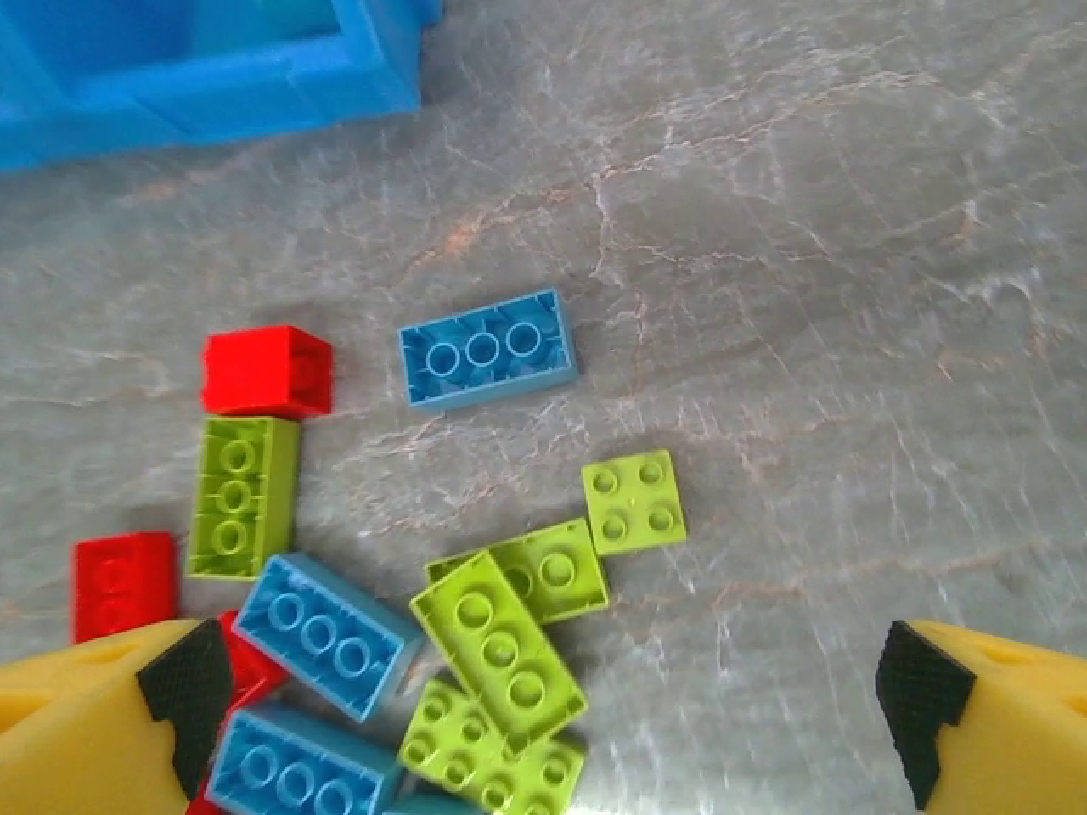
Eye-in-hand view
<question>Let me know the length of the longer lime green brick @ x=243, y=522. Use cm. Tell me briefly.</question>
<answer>Looks like 6.3 centimetres.</answer>
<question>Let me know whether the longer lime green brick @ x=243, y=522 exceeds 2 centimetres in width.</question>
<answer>Yep.</answer>
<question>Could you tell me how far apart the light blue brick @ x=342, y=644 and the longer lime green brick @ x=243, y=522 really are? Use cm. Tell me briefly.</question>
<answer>Best guess: 6.5 centimetres.</answer>
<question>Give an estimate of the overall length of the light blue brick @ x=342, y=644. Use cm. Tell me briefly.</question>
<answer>It comes to about 6.6 centimetres.</answer>
